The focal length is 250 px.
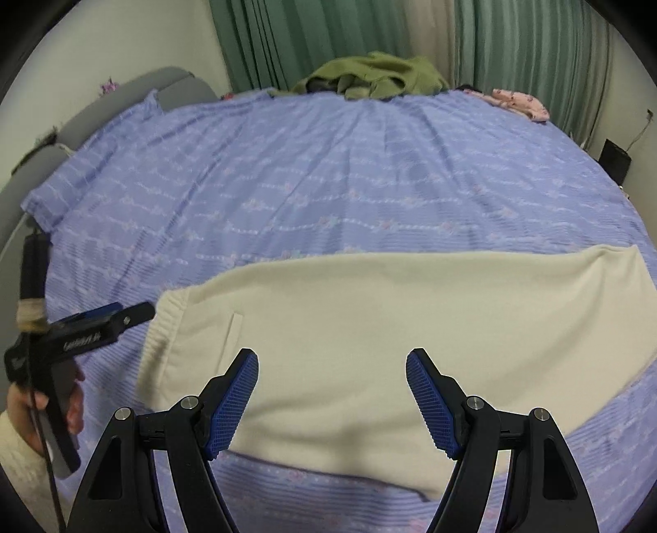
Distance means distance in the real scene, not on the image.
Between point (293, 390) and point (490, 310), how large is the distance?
0.23 meters

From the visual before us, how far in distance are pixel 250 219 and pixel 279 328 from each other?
0.641 feet

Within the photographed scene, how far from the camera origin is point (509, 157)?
1.390 ft

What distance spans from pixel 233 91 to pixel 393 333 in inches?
90.84

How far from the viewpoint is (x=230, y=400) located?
0.08m

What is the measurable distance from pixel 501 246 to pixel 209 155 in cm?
65.3

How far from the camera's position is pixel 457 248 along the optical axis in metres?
0.29

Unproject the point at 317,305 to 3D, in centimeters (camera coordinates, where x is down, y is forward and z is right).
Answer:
(2.5, 26.1, -1.6)

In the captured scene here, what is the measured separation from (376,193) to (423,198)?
72 mm

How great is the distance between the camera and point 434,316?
248mm

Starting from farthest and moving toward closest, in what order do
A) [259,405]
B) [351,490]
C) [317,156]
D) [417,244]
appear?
[317,156], [417,244], [259,405], [351,490]

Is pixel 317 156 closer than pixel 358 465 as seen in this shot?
No

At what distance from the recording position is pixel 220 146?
56.1 cm

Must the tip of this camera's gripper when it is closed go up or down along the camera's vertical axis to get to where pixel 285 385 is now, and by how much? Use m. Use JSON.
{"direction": "down", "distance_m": 0.065}

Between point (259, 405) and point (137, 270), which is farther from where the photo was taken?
point (137, 270)

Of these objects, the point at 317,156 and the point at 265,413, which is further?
the point at 317,156

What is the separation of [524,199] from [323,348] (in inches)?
16.69

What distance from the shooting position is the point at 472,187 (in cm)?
35.8

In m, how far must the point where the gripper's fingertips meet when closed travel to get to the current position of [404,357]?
0.12

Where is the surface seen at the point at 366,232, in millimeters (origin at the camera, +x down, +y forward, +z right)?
(-64, 324, 44)

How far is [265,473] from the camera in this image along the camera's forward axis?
188 mm

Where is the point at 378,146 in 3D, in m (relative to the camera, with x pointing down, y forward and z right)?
(-0.270, 0.447, 0.091)

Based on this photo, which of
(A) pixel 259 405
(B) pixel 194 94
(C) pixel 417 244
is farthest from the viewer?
(B) pixel 194 94

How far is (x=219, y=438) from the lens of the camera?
67mm

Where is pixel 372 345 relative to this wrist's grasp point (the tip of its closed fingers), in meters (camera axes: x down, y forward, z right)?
(0.025, 0.108, 0.038)

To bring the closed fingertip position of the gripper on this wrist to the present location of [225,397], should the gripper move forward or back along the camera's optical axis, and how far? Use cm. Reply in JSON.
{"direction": "back", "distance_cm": 5.0}

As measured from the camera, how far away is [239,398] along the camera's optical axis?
90mm
